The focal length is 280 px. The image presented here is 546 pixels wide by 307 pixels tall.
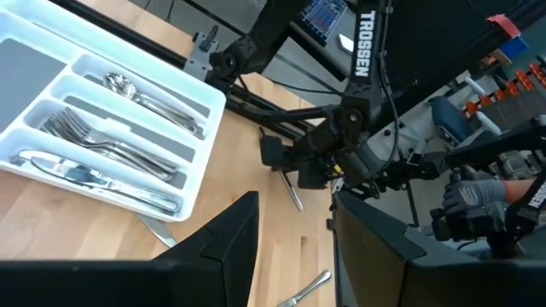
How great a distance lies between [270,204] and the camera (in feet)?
1.94

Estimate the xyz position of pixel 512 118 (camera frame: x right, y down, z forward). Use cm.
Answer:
(247.2, -39.0, 285.1)

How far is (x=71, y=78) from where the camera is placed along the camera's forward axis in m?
0.44

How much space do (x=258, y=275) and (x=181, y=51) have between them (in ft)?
1.75

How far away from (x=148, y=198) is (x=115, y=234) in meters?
0.07

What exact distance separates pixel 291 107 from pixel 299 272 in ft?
1.46

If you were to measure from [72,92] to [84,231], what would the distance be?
0.23 meters

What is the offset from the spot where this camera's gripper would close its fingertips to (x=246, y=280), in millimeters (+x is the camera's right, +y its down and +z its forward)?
(-18, 17, -31)

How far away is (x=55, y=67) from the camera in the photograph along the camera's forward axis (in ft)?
1.56

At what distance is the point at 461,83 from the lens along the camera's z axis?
10.315 ft

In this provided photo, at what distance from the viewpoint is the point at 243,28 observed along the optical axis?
2451 mm

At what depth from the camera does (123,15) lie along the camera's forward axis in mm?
617

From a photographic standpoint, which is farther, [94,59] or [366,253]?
[94,59]

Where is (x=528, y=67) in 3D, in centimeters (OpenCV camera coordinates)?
(295.1, -103.2, 319.0)

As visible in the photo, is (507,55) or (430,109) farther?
(507,55)

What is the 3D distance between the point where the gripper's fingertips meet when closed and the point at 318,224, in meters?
0.55

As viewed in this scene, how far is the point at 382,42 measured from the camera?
412 mm

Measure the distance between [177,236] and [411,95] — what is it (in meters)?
0.54

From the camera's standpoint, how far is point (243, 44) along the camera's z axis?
528 millimetres

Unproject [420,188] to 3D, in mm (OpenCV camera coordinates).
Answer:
(1424, 320, 2701)

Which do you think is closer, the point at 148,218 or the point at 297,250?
the point at 148,218

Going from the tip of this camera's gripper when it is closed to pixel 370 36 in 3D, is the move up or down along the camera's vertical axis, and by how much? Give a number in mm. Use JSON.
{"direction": "up", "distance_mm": 193}

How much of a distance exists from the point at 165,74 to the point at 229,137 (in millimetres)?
185

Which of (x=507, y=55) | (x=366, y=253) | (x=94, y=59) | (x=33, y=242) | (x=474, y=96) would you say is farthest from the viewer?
(x=507, y=55)

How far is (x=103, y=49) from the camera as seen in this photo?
0.51m

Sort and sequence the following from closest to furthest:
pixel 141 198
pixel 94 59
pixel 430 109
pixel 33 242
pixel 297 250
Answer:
pixel 33 242 < pixel 141 198 < pixel 94 59 < pixel 297 250 < pixel 430 109

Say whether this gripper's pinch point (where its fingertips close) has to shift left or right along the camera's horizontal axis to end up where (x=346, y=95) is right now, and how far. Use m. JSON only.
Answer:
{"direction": "right", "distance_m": 0.105}
